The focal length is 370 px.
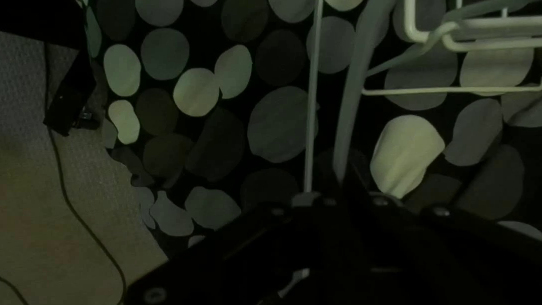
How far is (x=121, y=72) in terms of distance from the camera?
15.93 inches

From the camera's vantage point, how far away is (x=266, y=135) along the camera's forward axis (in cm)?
39.1

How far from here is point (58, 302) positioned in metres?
1.243

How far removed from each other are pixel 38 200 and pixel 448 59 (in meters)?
1.262

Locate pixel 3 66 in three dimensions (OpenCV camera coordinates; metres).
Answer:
(-0.815, -0.263, 1.106)

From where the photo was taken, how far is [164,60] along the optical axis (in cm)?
39.3

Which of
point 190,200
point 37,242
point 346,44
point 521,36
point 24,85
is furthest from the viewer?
point 37,242

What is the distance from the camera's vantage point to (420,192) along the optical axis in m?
0.396

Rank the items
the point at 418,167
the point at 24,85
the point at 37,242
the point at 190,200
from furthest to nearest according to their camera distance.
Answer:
the point at 37,242, the point at 24,85, the point at 190,200, the point at 418,167

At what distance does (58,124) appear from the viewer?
3.404 ft

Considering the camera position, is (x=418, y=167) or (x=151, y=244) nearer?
(x=418, y=167)

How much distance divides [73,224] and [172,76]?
1.022 meters

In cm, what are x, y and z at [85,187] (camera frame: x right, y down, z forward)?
(-60.2, 11.4, 118.0)

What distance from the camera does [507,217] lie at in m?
0.384

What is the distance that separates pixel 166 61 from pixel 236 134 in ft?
0.357

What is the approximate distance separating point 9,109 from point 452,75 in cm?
125.1

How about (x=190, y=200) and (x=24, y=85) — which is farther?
(x=24, y=85)

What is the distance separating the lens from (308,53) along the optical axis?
14.43 inches

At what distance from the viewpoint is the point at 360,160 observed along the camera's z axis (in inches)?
15.57

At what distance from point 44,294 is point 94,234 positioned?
0.282 m

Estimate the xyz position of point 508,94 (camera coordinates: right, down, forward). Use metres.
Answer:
(0.262, -0.064, 0.408)

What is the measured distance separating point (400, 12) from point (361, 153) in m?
0.149

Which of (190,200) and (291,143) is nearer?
(291,143)
